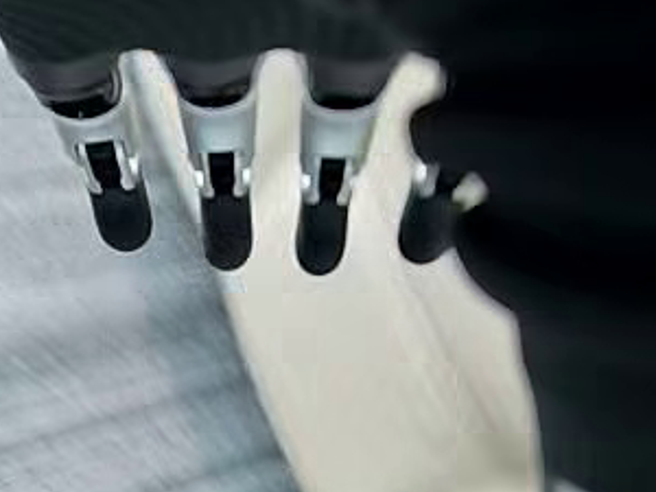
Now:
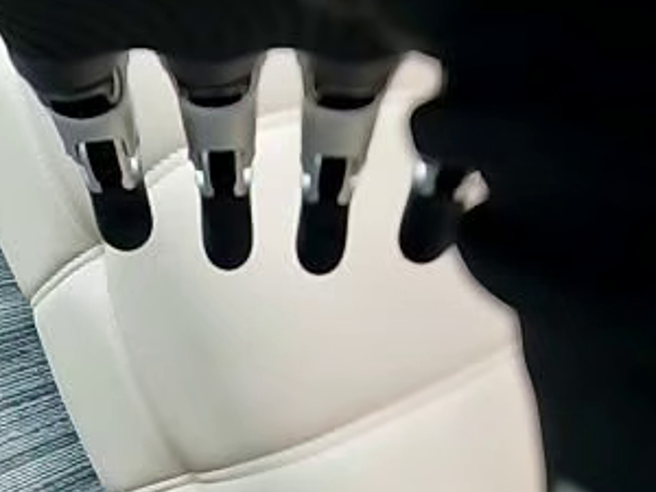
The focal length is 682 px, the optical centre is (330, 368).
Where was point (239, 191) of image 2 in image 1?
on the gripper
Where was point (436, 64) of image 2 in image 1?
on the gripper
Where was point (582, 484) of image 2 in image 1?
on the gripper
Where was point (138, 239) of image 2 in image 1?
on the gripper
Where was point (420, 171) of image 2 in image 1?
on the gripper
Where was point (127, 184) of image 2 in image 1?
on the gripper
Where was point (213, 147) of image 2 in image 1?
on the gripper
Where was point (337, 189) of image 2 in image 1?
on the gripper
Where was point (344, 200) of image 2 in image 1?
on the gripper
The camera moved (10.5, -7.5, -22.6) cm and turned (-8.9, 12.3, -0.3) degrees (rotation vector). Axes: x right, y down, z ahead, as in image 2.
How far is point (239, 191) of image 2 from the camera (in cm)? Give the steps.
In image 1: it moves with the camera, so can't triangulate
Depth ≈ 16.5 cm
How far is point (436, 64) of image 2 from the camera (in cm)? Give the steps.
In image 1: it moves with the camera, so can't triangulate
Depth ≈ 6.5 cm
